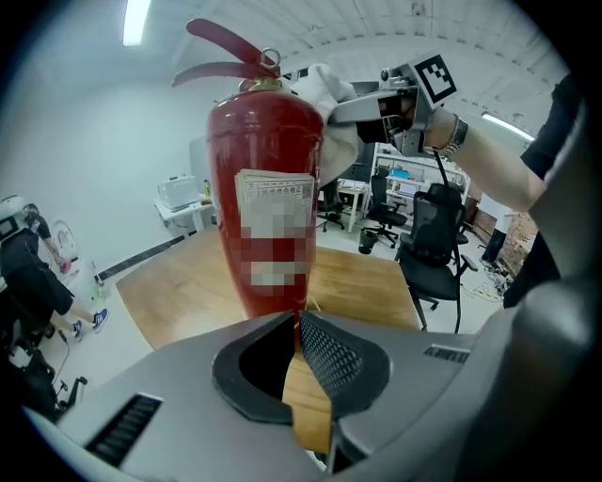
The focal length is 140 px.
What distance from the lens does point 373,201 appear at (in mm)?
2011

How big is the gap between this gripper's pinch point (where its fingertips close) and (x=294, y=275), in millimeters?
62

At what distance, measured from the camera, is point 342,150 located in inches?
7.05

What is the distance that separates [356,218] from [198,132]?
10.141ft

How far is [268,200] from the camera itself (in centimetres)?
11.5

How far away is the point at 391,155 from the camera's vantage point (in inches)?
91.94

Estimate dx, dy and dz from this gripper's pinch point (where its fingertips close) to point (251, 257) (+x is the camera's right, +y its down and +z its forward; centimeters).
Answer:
(-5.4, -3.1, 3.3)

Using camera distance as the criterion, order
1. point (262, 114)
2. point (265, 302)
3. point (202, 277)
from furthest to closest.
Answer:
point (202, 277), point (265, 302), point (262, 114)

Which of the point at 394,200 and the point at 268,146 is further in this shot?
the point at 394,200

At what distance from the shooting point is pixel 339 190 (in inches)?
86.76

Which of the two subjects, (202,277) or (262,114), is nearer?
(262,114)

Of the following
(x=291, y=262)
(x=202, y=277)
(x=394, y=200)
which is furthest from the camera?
(x=394, y=200)

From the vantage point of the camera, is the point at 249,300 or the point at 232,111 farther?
the point at 249,300

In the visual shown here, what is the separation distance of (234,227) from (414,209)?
1490 mm

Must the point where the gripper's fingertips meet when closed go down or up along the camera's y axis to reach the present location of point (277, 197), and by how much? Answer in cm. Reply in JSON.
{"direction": "up", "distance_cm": 8.6}

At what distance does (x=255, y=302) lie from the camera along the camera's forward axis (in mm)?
183

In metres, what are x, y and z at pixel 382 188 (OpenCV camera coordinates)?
(1.379, -0.761, 2.006)

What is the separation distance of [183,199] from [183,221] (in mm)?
589

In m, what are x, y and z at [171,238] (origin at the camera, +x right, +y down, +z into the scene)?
(-1.876, 0.037, 1.738)

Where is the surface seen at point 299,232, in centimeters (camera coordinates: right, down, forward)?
(0.4, -0.4, 14.6)

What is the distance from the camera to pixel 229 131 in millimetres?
104

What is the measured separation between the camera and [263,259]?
143mm

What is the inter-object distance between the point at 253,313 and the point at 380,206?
2.35 meters

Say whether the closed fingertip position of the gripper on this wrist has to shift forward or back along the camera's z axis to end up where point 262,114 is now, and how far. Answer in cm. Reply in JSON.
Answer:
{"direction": "back", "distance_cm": 2.7}

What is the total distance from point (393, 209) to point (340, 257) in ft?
7.25

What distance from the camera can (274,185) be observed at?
0.11 m

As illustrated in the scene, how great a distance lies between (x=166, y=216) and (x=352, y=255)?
135.9 centimetres
